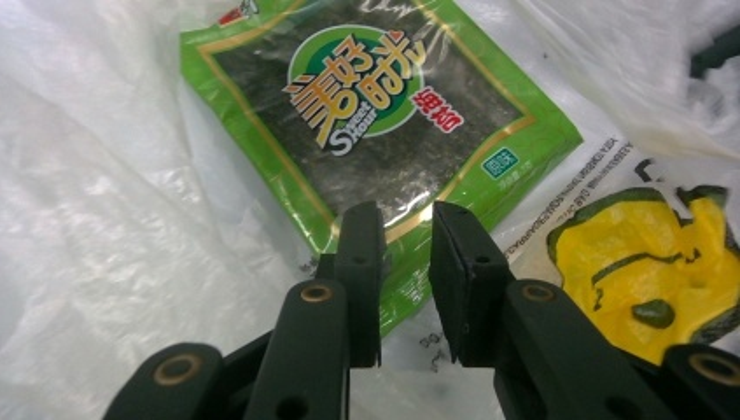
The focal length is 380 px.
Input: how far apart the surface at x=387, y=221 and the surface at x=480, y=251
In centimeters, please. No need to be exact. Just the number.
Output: 4
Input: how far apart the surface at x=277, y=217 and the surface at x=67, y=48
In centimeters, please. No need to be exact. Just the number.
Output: 12
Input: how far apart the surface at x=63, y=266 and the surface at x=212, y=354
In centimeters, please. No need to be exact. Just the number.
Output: 11
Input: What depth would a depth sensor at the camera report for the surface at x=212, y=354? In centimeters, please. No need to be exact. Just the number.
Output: 6
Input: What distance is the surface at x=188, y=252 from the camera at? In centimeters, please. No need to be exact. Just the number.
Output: 13
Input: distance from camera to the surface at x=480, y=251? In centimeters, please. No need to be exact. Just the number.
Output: 8
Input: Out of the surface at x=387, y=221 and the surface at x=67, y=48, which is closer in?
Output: surface at x=387, y=221
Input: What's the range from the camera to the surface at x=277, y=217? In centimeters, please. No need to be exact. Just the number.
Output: 14
